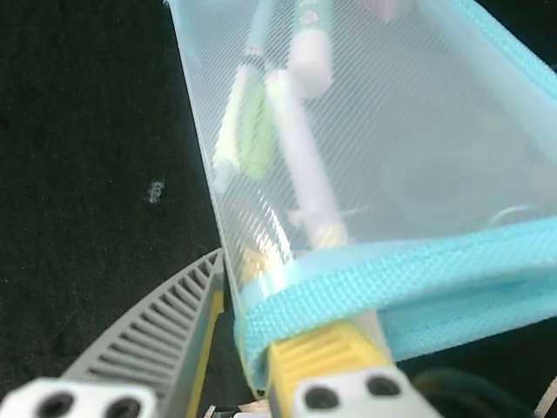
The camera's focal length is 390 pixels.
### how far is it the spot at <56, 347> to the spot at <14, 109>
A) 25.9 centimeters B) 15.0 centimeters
B)

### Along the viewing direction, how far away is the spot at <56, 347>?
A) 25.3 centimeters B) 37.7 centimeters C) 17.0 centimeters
A)

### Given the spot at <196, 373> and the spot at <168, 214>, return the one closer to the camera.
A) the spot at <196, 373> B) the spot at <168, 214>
A)

